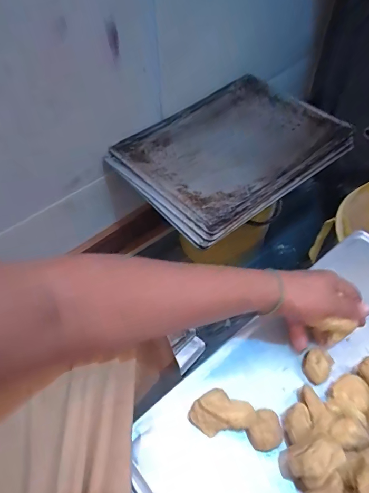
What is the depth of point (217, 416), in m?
0.36
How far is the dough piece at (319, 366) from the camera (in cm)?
40.2
